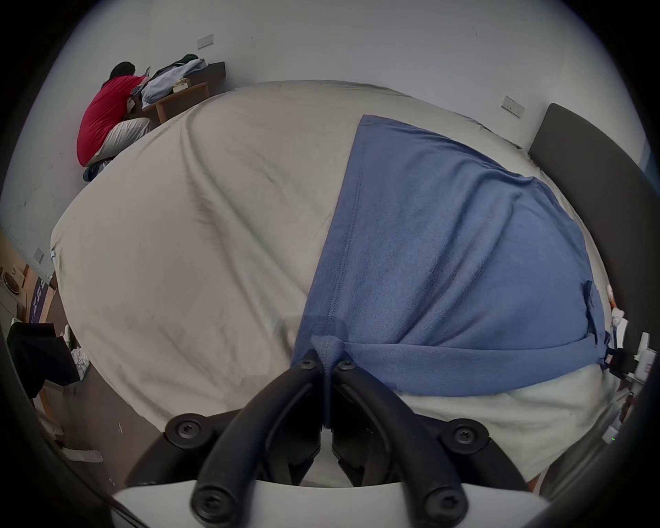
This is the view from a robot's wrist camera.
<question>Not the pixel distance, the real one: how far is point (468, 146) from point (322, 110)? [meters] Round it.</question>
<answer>0.36 meters</answer>
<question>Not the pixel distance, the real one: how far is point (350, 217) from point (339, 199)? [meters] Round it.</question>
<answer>0.02 meters</answer>
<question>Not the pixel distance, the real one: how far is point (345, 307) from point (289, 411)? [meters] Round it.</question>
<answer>0.09 meters</answer>
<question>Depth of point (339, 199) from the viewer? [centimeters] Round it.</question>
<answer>19 centimeters</answer>
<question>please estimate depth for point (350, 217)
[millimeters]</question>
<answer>182 millimeters</answer>
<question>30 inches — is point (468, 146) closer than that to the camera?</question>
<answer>yep</answer>
